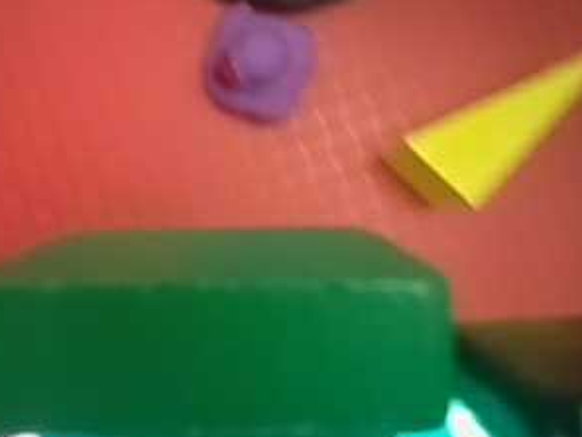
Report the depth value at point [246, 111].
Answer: 19.4 cm
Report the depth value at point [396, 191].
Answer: 20.8 cm
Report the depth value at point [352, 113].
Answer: 20.7 cm
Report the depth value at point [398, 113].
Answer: 20.8 cm
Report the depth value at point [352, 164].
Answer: 20.7 cm
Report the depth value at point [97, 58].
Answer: 20.0 cm
